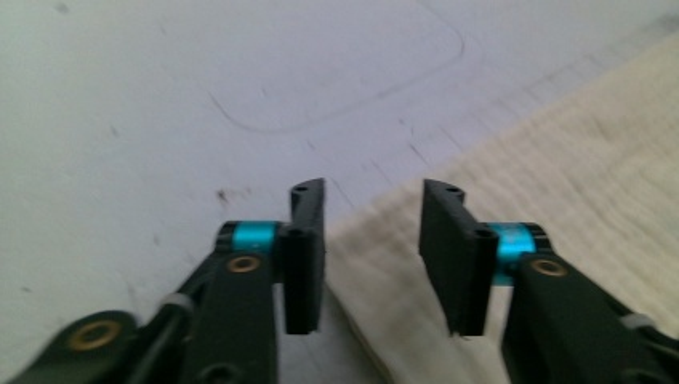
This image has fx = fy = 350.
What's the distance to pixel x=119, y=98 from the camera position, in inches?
6.1 inches

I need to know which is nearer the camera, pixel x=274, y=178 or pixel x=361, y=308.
pixel x=361, y=308

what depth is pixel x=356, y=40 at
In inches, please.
7.6 inches

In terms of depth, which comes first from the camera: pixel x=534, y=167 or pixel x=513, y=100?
pixel x=534, y=167

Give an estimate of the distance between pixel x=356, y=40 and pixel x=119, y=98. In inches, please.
4.8 inches

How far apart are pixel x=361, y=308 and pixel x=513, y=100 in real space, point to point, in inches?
5.3 inches

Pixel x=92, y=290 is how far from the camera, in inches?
4.3 inches

